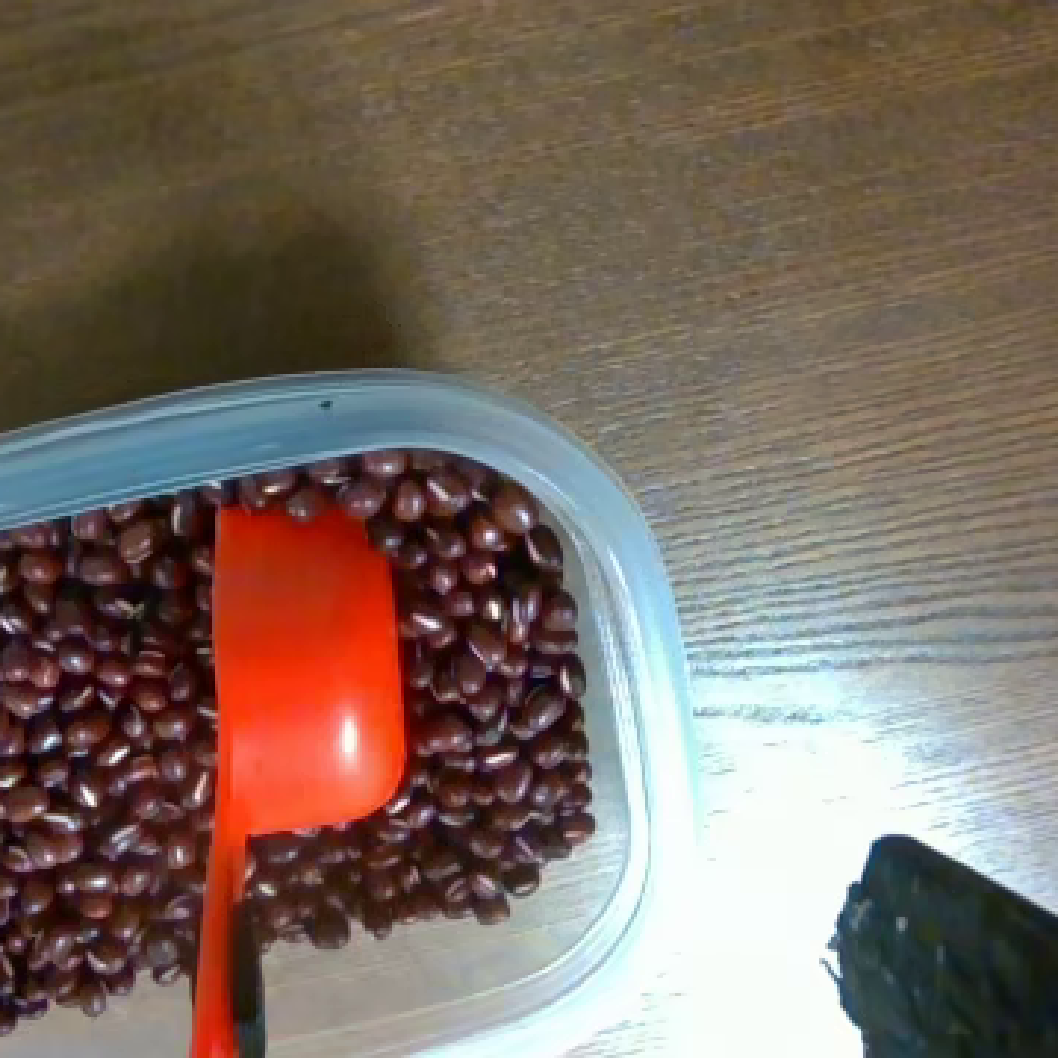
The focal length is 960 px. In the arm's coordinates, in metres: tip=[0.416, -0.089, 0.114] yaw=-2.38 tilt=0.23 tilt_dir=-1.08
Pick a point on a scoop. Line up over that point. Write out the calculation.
Scoop: at (307, 676)
Spot straight below the gripper: (380, 675)
Offset right in the image ≈ -0.011 m
Offset up in the image ≈ 0.001 m
Image right, in the arm's axes = (cos(yaw), sin(yaw)) = (cos(-2.38), sin(-2.38)) = (-0.724, -0.690)
Image up, in the arm's axes = (-sin(yaw), cos(yaw)) = (0.690, -0.724)
Move = offset right * image right + offset up * image up = -0.011 * (-0.724, -0.690) + 0.001 * (0.690, -0.724) = (0.009, 0.007) m
Goal = tip + move = (0.416, -0.089) + (0.009, 0.007) = (0.425, -0.082) m
Distance to move = sqrt(0.009^2 + 0.007^2) = 0.011 m
Lined up before moving (within 0.02 m)? 0.011 < 0.02, so yes
